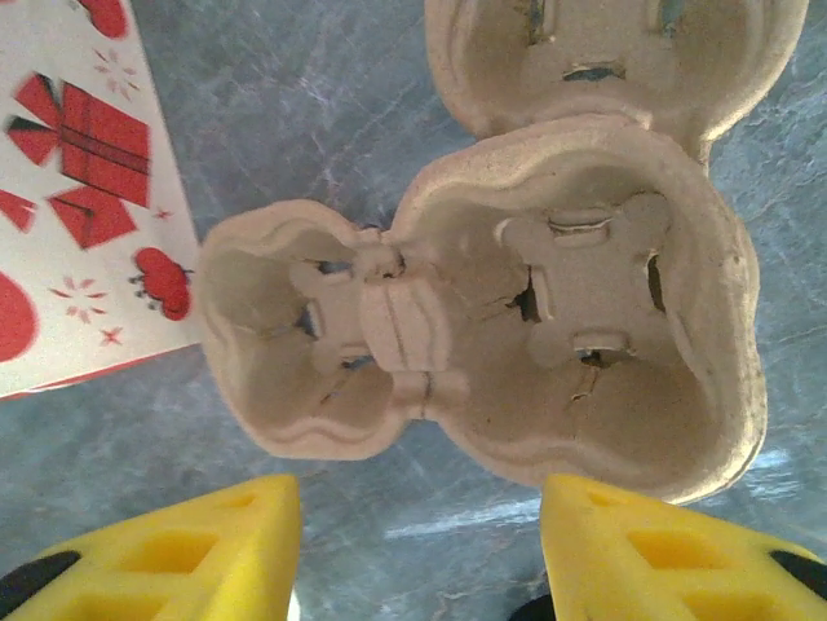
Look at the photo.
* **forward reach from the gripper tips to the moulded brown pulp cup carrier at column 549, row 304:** 0.097 m.
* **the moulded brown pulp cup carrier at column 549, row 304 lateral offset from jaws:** Right: 0.047 m.
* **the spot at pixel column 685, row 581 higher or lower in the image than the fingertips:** Lower.
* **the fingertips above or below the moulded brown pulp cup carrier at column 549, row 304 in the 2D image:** Below.
